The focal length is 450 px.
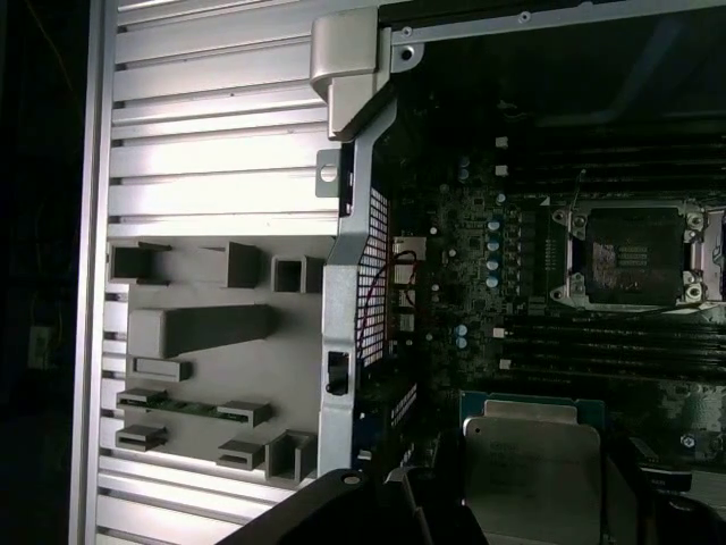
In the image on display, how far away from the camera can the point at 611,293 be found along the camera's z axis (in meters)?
0.282

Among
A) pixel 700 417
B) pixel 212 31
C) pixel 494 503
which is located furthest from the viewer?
pixel 212 31

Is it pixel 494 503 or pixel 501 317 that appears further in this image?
pixel 501 317

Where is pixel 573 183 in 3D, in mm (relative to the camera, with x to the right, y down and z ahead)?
(139, -64, 291)

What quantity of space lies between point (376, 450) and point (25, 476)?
1.984 m

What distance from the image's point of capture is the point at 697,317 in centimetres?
26.7

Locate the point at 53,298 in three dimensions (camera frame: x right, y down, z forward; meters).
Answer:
(-1.095, 0.060, 1.587)

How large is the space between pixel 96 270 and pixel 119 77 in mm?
183

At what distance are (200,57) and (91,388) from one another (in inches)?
12.31

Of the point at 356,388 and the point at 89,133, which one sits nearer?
the point at 356,388

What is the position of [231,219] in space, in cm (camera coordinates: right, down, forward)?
(-11.1, -5.3, 38.6)

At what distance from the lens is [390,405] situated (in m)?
0.232

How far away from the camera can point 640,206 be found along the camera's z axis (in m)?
0.281

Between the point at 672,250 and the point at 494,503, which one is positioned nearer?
the point at 494,503

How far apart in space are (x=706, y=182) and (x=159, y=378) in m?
0.415

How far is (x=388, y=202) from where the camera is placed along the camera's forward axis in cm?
28.2

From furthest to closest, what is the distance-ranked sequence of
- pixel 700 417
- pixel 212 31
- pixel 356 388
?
pixel 212 31
pixel 700 417
pixel 356 388

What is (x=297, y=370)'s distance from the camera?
0.351 meters

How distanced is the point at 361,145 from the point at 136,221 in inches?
11.44

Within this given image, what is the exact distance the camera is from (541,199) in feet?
0.973

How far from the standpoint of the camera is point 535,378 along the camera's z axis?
0.292m

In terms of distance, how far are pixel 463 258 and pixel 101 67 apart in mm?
385

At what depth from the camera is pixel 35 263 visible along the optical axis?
63.74 inches
